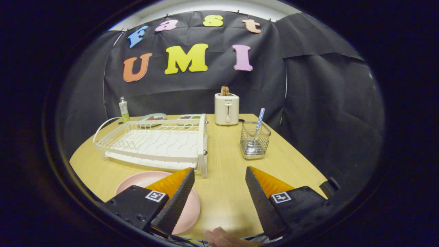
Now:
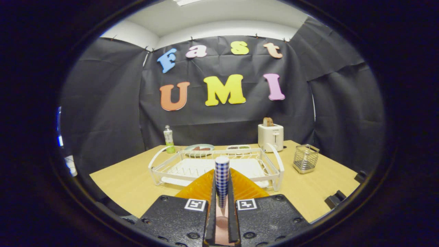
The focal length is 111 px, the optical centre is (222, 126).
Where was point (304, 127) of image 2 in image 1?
[272, 102]
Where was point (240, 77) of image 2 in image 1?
[205, 45]
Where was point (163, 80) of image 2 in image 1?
[128, 54]
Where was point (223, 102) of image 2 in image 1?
[183, 70]
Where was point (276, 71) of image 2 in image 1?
[248, 44]
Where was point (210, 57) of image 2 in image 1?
[179, 29]
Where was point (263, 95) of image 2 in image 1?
[228, 64]
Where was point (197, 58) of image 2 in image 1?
[165, 31]
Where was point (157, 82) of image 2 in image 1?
[123, 56]
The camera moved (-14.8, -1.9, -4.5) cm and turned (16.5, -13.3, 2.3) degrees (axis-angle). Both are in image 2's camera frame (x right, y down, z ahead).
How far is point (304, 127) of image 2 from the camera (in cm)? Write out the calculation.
Match in image 1: (272, 102)
Lens distortion: too large to triangulate
Depth by eye ≈ 82.0 cm
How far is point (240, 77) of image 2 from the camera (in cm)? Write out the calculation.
Match in image 1: (205, 45)
Lens distortion: too large to triangulate
Depth by eye ≈ 88.2 cm
